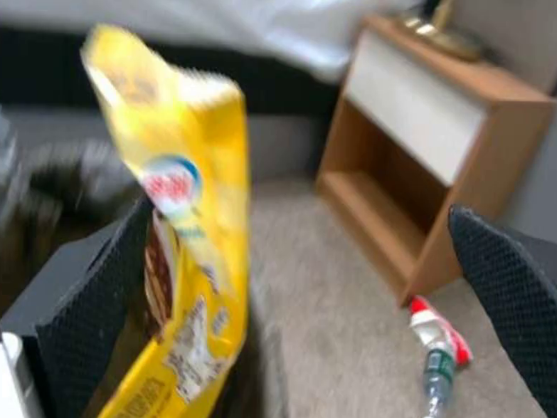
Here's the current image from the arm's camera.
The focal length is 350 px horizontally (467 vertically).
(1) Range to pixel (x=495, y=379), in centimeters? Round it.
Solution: 81 centimeters
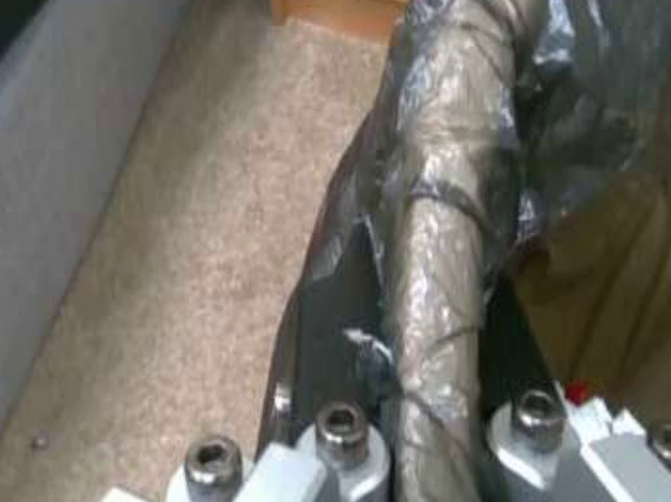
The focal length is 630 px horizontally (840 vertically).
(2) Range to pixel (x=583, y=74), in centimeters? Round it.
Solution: 15 centimeters
